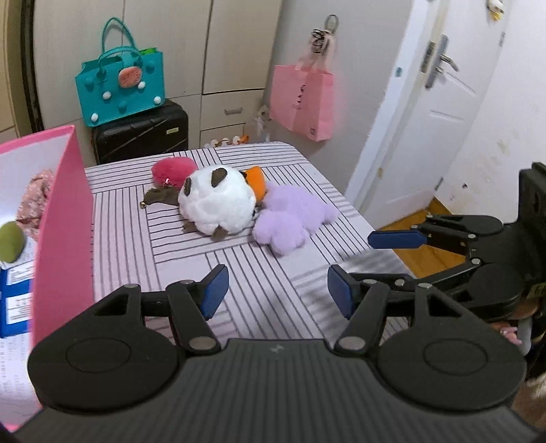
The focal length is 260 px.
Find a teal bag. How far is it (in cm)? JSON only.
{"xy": [122, 83], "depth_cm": 59.5}
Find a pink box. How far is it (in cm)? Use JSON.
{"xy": [63, 271], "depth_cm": 13.2}
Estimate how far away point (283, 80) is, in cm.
95.1
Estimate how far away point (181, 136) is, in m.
0.849
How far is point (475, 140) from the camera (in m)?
1.158
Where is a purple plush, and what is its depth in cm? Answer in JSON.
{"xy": [294, 214], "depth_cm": 28.5}
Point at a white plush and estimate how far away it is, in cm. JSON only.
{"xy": [226, 207], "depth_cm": 24.8}
